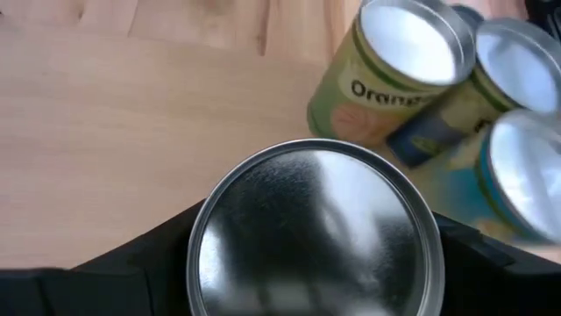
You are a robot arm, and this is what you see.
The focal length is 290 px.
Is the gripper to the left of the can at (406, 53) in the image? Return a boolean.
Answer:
true
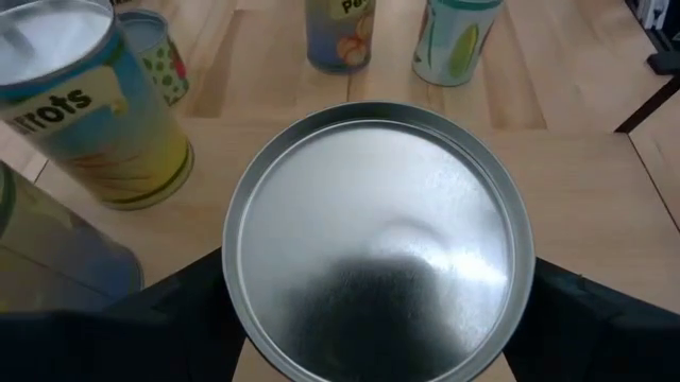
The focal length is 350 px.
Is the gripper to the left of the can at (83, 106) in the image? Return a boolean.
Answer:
false
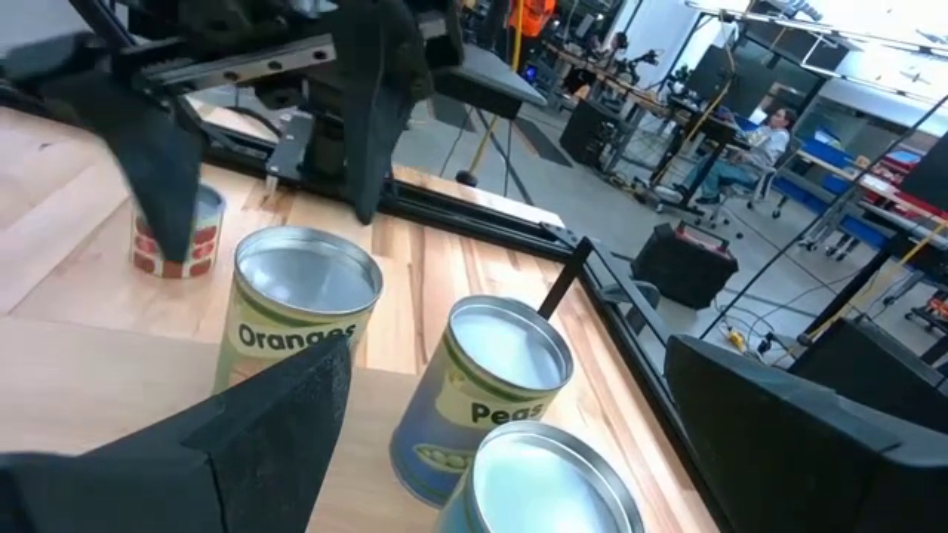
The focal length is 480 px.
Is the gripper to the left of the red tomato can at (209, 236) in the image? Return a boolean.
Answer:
false
